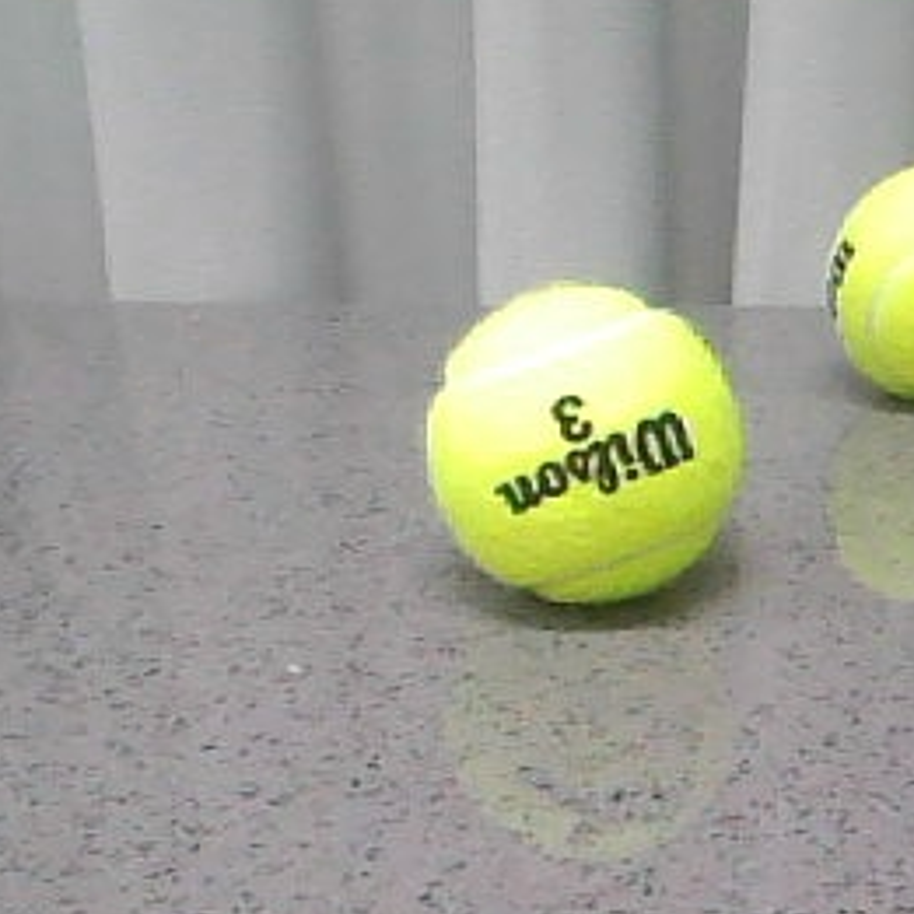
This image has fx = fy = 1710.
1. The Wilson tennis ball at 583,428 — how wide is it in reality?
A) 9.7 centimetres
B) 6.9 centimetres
B
